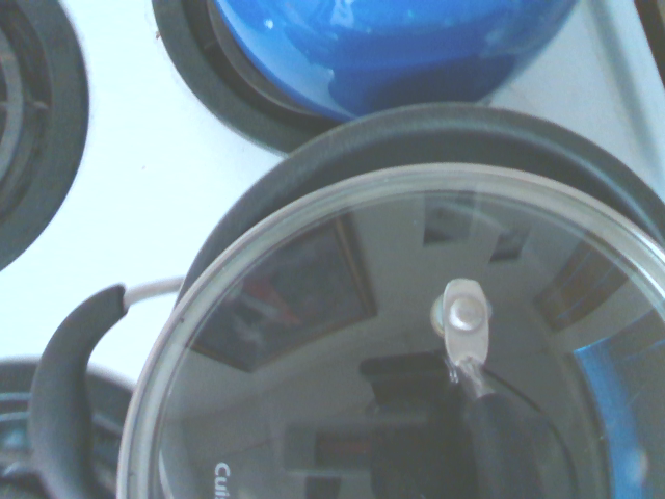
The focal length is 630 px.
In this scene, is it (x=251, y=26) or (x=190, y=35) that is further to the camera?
(x=190, y=35)

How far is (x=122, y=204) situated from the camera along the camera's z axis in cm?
29.6

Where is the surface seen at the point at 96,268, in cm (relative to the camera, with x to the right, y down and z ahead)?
(-11.0, 1.2, 29.4)

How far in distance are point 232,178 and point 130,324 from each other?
83mm

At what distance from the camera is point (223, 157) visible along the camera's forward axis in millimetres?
299

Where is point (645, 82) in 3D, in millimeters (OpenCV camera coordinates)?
(145, -75, 296)

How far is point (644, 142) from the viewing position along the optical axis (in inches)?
11.68

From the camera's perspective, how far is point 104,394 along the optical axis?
286 millimetres

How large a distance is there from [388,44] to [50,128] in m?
0.17

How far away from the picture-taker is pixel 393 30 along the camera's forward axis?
0.698ft

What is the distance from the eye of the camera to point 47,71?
29.4cm

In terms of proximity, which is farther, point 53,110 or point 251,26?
point 53,110

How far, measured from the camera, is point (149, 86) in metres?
0.30

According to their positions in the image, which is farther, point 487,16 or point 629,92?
point 629,92

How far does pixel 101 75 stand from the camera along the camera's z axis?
297 millimetres

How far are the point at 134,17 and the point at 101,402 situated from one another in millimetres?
179

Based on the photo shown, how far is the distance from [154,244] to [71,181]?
48 millimetres

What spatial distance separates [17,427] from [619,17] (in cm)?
33.6

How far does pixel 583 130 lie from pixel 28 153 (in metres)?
0.26

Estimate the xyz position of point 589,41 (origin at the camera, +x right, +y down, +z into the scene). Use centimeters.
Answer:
(12.3, -9.8, 30.6)

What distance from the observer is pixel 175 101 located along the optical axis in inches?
11.76
